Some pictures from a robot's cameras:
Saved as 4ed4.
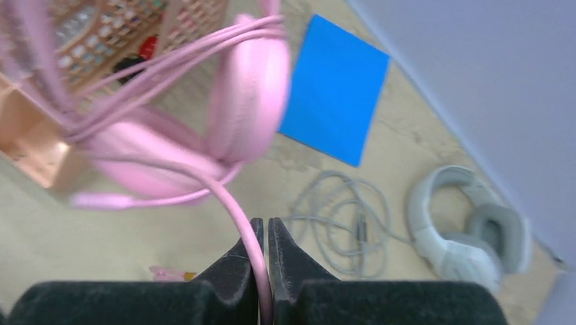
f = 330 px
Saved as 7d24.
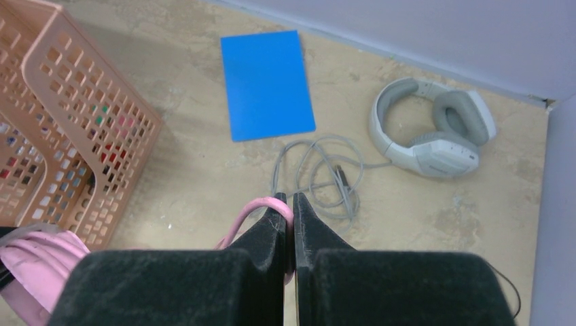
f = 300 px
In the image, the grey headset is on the right.
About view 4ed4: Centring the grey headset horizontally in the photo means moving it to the left.
